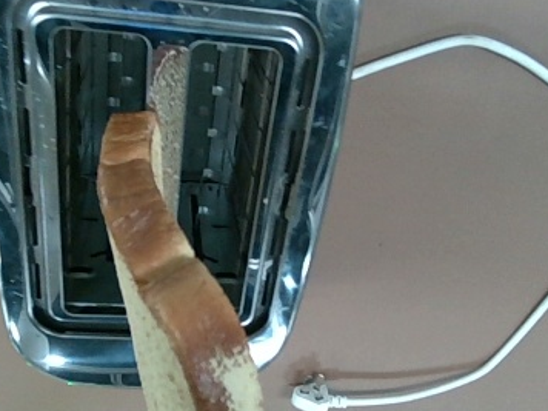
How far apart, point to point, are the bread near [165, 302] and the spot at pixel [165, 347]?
1.2 cm

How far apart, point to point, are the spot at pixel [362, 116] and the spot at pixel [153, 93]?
24.5 cm

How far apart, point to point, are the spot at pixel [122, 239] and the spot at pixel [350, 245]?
36.5 cm

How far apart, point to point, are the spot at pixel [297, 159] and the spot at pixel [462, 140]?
25.7 cm

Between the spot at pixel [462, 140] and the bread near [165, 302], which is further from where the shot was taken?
the spot at pixel [462, 140]

